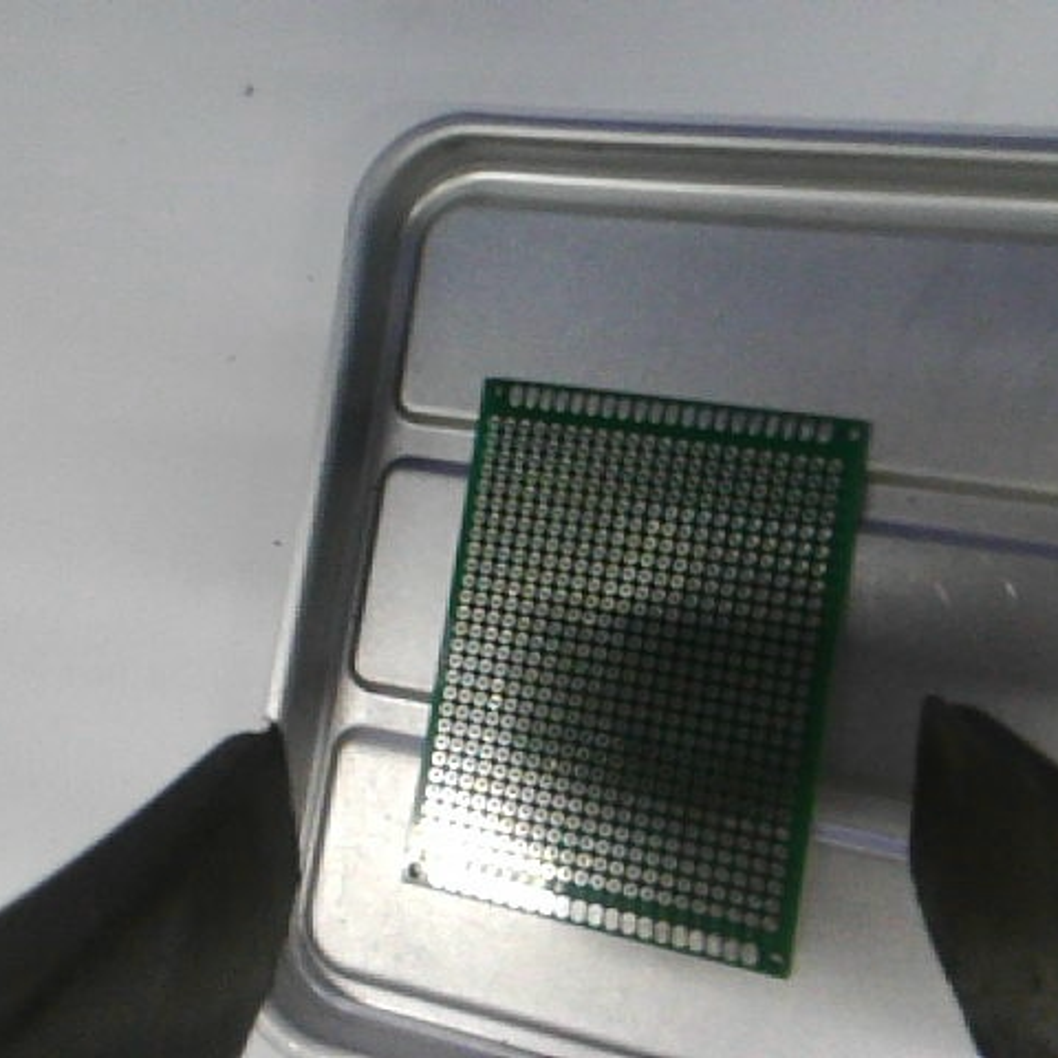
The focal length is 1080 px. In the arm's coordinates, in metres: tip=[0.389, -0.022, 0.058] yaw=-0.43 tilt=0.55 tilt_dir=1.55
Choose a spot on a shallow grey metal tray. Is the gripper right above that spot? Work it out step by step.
Shallow grey metal tray: pixel (1056, 325)
Going straight down, the gripper lands at: (683, 759)
Error right in the image ≈ 0.055 m
Error up in the image ≈ 0.062 m
Image right, in the arm's axes = (cos(yaw), sin(yaw)) = (cos(-0.43), sin(-0.43)) = (0.909, -0.417)
Image up, in the arm's axes = (-sin(yaw), cos(yaw)) = (0.417, 0.909)
Move = error right * image right + error up * image up = 0.055 * (0.909, -0.417) + 0.062 * (0.417, 0.909) = (0.076, 0.033) m
Target = tip + move = (0.389, -0.022) + (0.076, 0.033) = (0.465, 0.011) m
Length of the move = sqrt(0.076^2 + 0.033^2) = 0.083 m
Lined up (within 0.02 m)? 0.083 >= 0.02, so no
